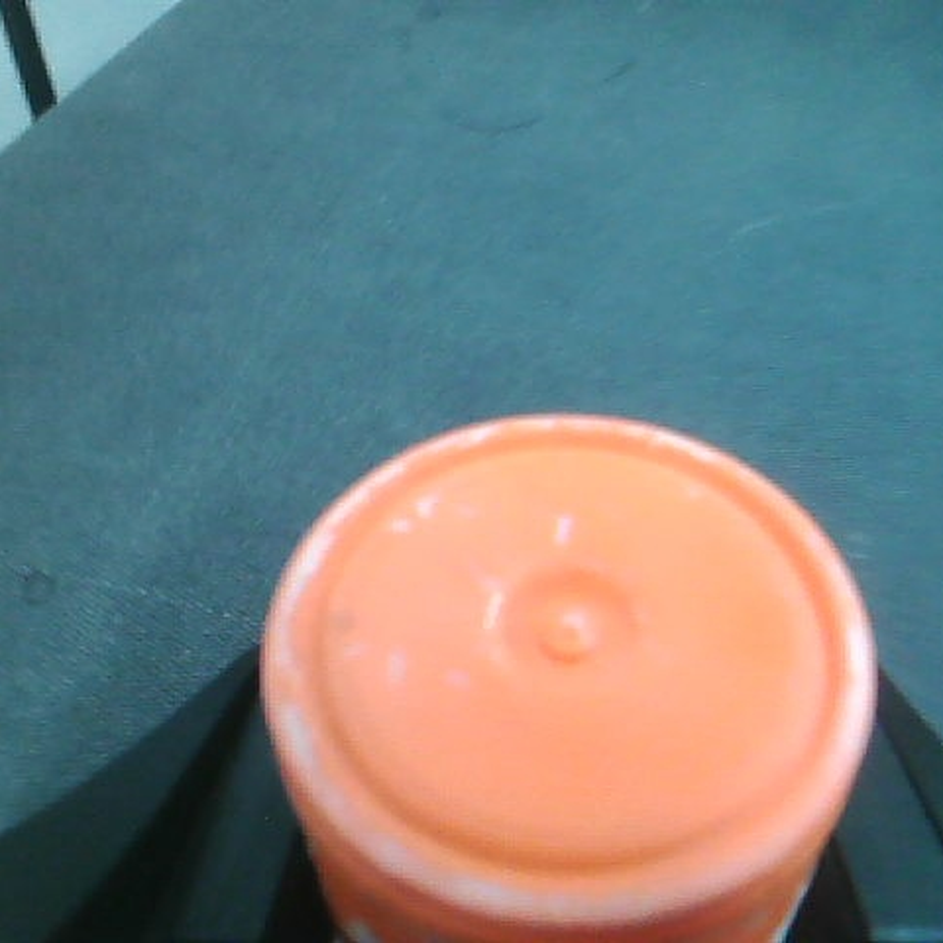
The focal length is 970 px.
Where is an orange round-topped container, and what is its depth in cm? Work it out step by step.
Location: (570, 653)
Edge pixels: (264, 679), (873, 679)
Size in pixels = 873 - 264 = 609 px
Real size ≈ 4.7 cm
Depth = focal length × real size / size in pixels = 970 × 4.7 / 609 = 7.5 cm
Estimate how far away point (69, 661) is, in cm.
25.5
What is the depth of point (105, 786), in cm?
7.9
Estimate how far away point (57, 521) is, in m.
0.286
